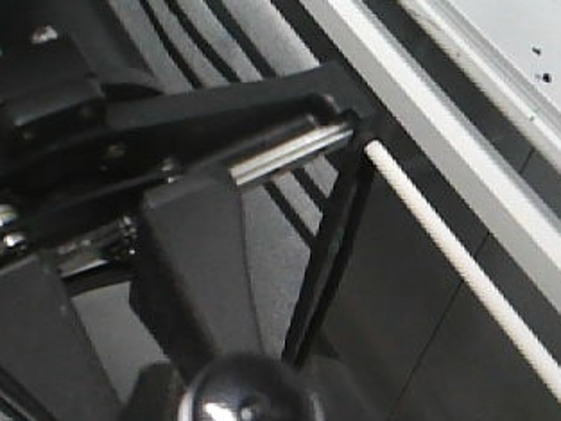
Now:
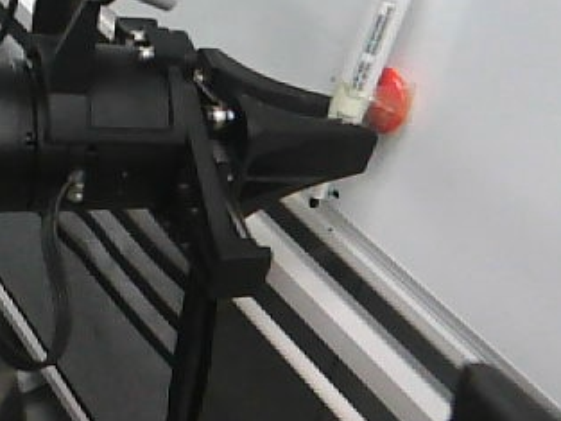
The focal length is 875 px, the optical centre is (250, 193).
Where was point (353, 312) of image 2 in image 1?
[541, 214]
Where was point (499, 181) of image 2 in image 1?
out of view
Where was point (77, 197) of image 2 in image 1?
moved
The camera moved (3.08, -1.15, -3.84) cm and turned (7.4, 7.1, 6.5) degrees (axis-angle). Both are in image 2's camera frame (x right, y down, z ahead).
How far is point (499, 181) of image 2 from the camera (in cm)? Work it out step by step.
Match in image 1: out of view, so can't triangulate
Estimated depth ≈ 33.2 cm
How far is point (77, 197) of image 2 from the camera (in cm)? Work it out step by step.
Match in image 1: it moved, so can't triangulate
Estimated depth ≈ 30.8 cm
